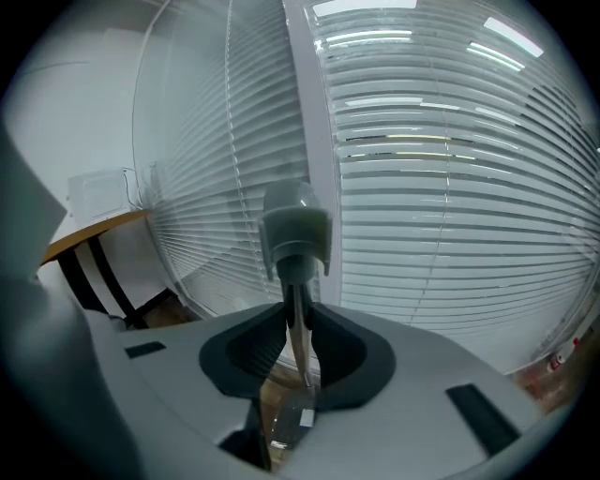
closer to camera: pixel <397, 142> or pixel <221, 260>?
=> pixel <397, 142>
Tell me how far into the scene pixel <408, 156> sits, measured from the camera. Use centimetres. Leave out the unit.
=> 12.8
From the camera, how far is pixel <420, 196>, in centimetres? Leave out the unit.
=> 13.9
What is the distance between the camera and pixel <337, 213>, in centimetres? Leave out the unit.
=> 18.6
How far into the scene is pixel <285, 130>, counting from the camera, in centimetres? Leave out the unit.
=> 17.3
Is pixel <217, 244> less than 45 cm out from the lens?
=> Yep
